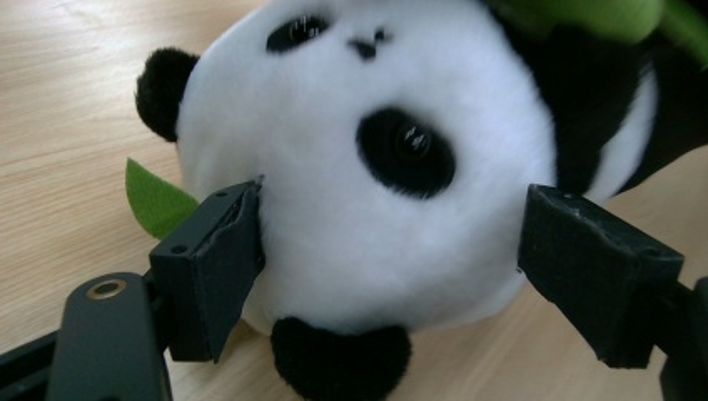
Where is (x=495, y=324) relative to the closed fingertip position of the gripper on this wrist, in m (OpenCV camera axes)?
(0.058, 0.052, 0.059)

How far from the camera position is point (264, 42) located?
106 mm

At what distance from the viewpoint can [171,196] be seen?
141 millimetres

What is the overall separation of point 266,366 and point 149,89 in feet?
0.361

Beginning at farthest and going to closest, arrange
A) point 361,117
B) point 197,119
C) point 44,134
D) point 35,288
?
1. point 44,134
2. point 35,288
3. point 197,119
4. point 361,117

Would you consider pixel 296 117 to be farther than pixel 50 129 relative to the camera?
No

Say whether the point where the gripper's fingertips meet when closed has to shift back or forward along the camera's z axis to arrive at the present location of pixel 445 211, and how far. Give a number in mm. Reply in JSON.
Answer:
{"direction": "back", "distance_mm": 20}

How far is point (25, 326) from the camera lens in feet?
0.416

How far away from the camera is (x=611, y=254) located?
0.210 ft

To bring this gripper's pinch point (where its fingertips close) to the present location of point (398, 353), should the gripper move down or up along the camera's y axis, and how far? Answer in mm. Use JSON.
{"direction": "down", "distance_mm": 33}

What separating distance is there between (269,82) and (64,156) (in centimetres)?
13.6

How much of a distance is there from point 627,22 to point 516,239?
64 millimetres

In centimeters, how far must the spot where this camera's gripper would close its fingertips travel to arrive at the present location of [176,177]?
11.7

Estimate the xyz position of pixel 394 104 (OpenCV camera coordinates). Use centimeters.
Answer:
(1.0, -2.4, 9.0)

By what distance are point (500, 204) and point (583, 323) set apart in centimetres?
3.2

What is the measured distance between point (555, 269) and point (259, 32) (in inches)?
4.06

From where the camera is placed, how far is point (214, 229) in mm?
71

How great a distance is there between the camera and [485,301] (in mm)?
103

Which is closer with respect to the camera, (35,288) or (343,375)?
(343,375)

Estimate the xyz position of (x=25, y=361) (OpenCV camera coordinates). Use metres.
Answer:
(-0.052, 0.026, 0.057)

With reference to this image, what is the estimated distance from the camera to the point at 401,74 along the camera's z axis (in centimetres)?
9.1

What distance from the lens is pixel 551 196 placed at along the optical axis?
0.082 metres

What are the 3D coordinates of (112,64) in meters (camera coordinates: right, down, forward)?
(-0.142, -0.080, 0.211)

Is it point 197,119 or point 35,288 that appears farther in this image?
point 35,288

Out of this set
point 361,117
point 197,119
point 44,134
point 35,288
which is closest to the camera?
point 361,117

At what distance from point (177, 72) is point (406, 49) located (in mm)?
85

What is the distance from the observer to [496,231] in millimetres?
87
